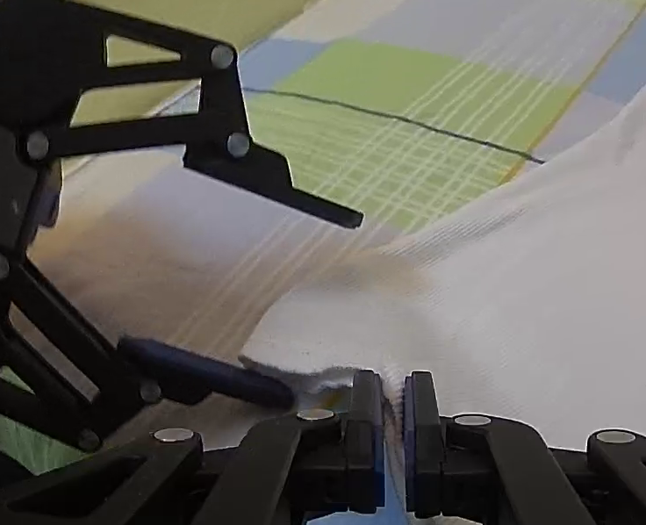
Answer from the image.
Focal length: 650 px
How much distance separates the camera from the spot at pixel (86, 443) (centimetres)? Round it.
About 22 centimetres.
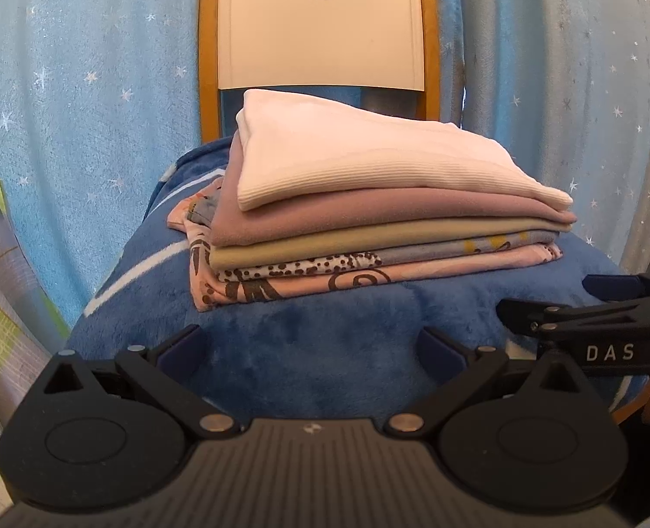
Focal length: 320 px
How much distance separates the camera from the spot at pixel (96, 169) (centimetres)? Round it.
About 39 centimetres.
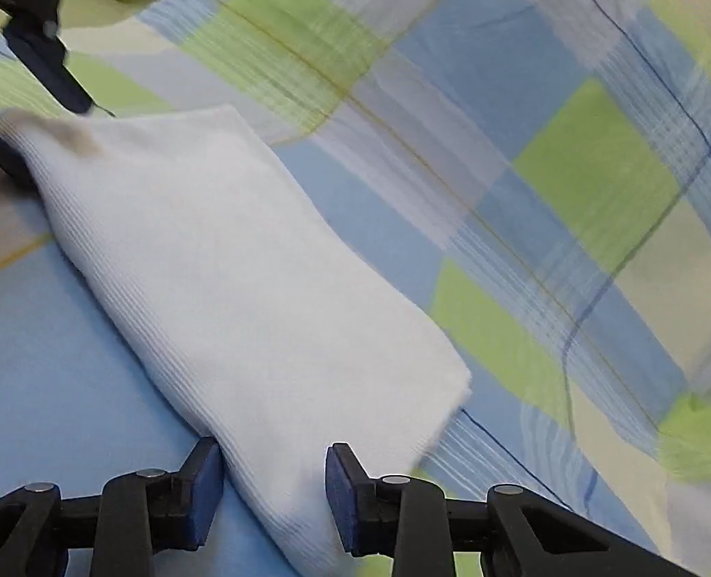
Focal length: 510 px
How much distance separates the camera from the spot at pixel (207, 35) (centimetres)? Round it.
About 47 centimetres.
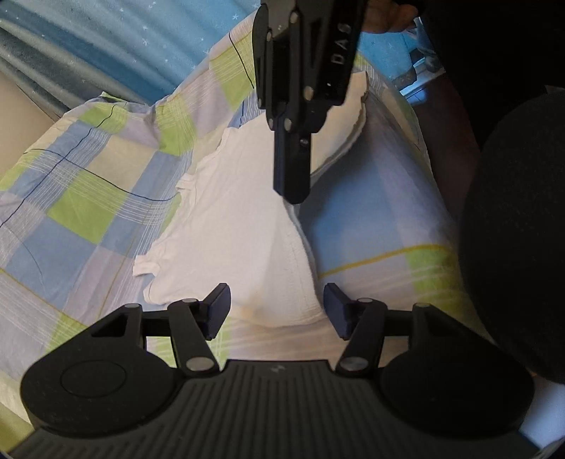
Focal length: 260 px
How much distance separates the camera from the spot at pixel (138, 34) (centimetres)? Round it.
About 60 centimetres.
